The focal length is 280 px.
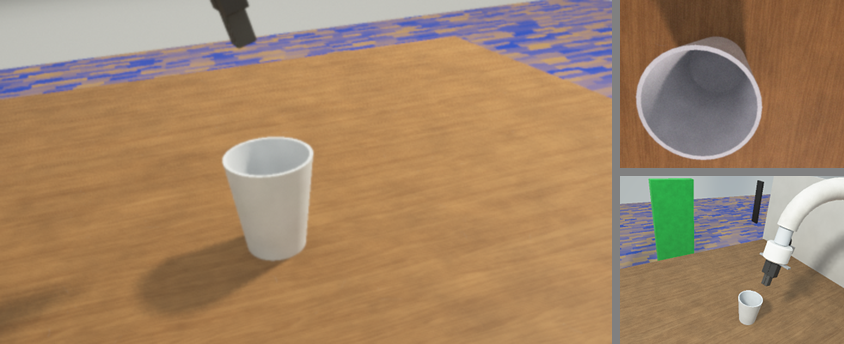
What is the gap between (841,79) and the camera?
0.930 feet

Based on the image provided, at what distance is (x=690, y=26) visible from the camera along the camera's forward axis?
0.911 feet

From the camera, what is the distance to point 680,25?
0.913ft

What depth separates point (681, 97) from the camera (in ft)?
0.84

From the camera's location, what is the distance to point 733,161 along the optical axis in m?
0.33

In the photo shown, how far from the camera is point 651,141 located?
325 millimetres

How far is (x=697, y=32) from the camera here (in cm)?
27.9

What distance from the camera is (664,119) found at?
8.76 inches

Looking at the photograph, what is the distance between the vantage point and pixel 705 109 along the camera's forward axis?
26.5 cm
